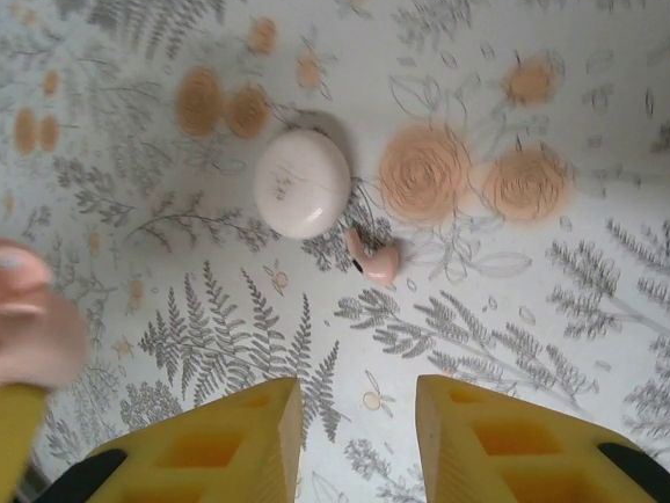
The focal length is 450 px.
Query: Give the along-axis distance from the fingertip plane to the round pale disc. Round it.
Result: 12 centimeters
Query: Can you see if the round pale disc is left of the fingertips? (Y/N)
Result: Y
